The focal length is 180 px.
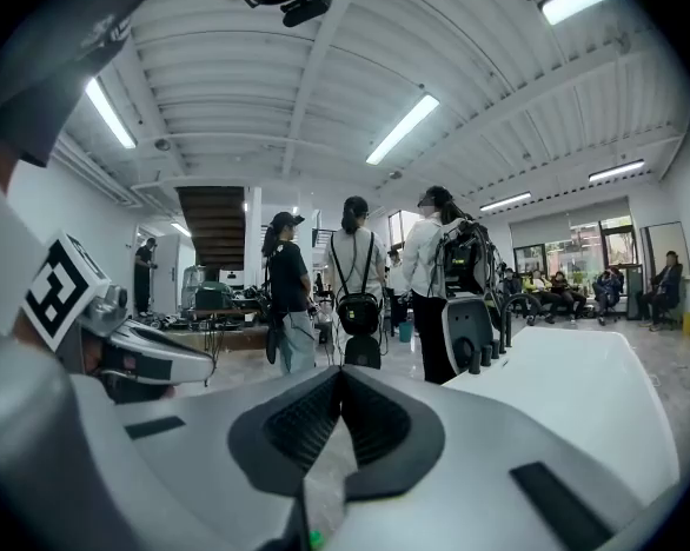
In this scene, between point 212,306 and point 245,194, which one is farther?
point 245,194

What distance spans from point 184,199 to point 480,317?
455.1 cm

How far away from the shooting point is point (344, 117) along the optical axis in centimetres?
174.7

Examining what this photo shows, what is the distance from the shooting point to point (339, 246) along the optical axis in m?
1.182

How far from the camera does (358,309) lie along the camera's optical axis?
1.068 m

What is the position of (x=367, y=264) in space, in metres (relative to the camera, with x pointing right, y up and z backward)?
(0.148, 0.073, -1.142)

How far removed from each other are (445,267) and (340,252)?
0.644 metres

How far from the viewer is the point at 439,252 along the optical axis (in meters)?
0.871

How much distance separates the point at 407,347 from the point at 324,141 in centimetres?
320.4

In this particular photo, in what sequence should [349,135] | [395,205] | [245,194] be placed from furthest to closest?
1. [395,205]
2. [245,194]
3. [349,135]

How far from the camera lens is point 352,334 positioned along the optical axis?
45.05 inches

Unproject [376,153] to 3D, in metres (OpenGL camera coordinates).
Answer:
(0.403, 1.560, -2.022)

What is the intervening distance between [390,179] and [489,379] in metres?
3.479

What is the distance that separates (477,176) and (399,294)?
9.082 feet

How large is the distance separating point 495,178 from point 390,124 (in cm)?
251.4

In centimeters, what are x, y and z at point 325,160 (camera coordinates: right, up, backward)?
(-30.6, 185.4, -259.1)

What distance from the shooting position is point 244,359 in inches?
78.86

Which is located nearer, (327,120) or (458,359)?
(458,359)

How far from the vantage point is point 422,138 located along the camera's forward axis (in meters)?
2.047

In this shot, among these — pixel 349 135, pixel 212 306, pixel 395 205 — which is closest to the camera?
pixel 212 306

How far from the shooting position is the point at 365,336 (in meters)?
1.138

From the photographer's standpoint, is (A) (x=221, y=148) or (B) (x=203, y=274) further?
(B) (x=203, y=274)

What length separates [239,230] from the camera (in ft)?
11.472
